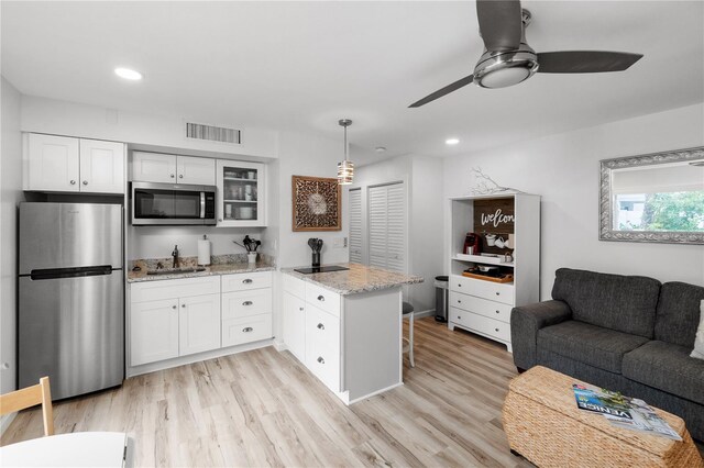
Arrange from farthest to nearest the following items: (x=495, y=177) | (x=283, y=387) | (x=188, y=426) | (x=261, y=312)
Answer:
(x=495, y=177), (x=261, y=312), (x=283, y=387), (x=188, y=426)

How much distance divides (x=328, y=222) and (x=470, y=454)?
2.64 meters

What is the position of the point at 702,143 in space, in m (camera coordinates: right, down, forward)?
(2.94, -0.76, 2.74)

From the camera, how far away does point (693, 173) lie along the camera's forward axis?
9.10ft

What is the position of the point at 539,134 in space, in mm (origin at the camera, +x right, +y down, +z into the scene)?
(2146, -1139, 3729)

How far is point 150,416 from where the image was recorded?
2402mm

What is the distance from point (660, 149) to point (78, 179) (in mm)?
5160

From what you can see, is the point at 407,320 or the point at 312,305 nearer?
the point at 312,305

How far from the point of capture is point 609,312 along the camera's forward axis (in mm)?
2941

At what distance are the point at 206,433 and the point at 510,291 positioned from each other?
3.16m

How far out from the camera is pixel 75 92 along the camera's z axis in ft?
8.34

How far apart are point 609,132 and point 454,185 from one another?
1947 millimetres

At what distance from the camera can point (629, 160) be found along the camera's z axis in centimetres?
312

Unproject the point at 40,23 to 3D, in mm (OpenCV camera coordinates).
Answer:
(-1618, -1093, 1691)

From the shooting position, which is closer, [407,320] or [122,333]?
[122,333]

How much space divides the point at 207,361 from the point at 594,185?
4415mm

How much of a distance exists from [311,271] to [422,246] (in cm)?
205

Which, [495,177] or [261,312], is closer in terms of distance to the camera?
[261,312]

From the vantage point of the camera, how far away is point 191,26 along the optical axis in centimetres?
172

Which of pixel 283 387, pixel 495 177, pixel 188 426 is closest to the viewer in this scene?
pixel 188 426

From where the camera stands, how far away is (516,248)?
11.7 feet

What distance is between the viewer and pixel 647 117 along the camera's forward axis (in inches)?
120

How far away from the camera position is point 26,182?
2609mm
